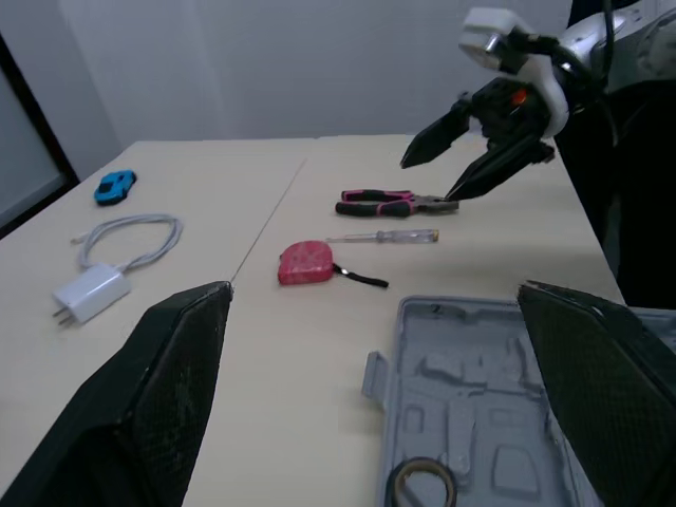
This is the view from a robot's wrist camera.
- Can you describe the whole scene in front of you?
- I'm looking over a light-coloured table, with my two dark gripper fingers at the lower edges of the view. Pliers, a screwdriver and a red tape measure lie near the middle, while a blue toy car and a white charger with a cable are on the left. An open grey moulded case with a roll of tape in it is at the lower right, and another robot arm with a black gripper reaches in above the pliers.
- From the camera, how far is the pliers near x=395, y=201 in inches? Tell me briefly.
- 21.3 inches, roughly.
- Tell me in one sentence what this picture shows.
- A pale tabletop holds a few hand tools, a white charger with its cable, a small blue toy car and an open grey case, with a second robot arm reaching in from the upper right.
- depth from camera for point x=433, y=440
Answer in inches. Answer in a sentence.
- That's 11.1 inches.
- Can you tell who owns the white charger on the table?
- No, I can't tell who owns it from the photo.
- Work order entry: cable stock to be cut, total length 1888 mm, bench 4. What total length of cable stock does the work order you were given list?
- It lists a total length of 1888 mm.
